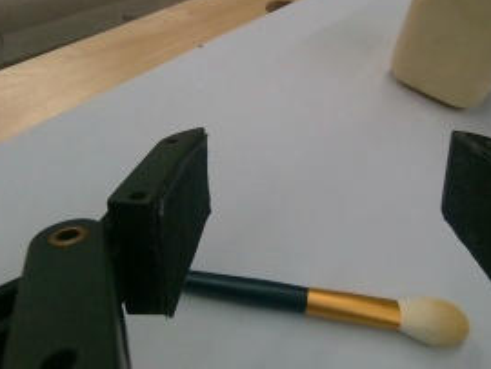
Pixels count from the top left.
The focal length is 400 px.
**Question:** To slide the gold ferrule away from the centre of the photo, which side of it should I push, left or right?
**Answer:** left

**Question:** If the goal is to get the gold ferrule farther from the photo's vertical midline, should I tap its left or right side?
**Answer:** left

